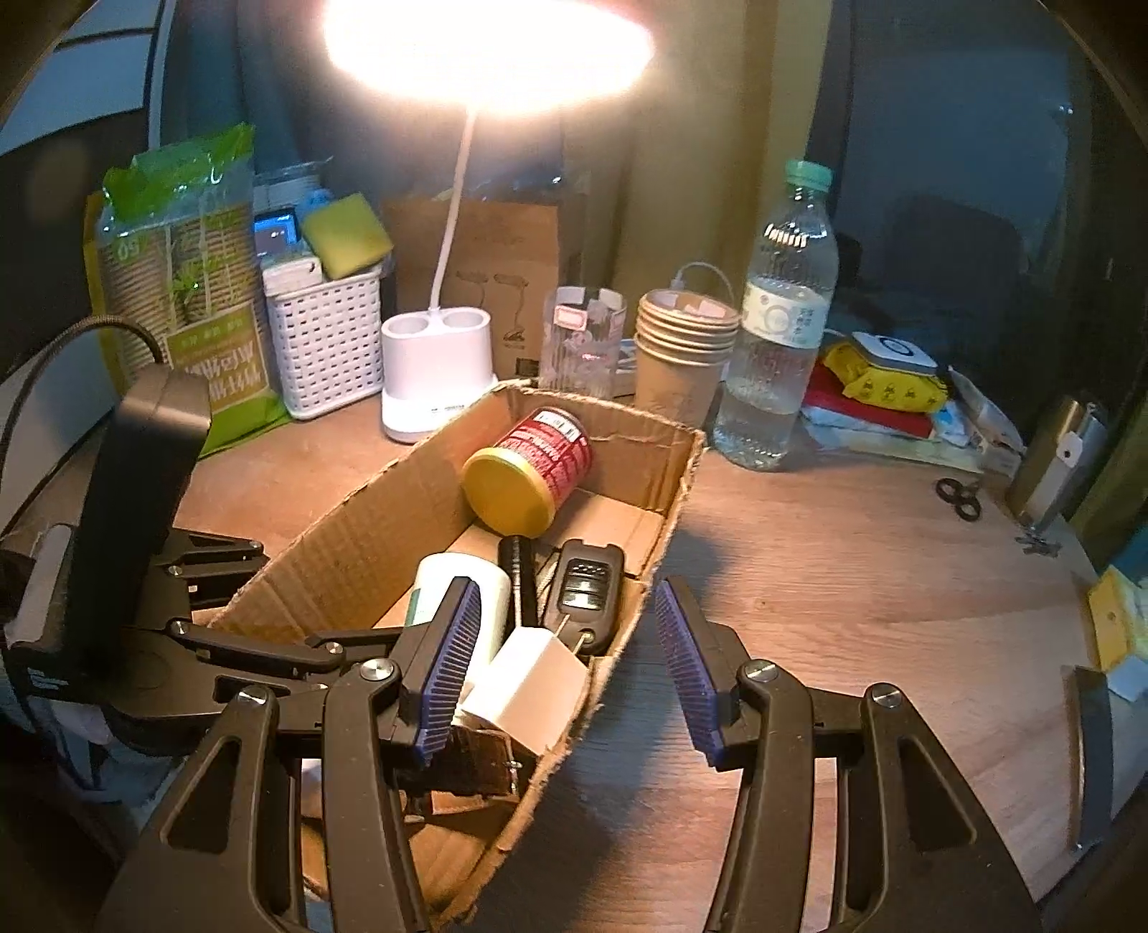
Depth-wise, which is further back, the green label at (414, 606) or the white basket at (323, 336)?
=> the white basket
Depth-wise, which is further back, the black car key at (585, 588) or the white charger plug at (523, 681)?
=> the black car key
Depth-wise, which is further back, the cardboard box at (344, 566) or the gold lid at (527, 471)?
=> the gold lid
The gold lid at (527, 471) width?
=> 5.5 centimetres
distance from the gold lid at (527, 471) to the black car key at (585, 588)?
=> 6.5 centimetres
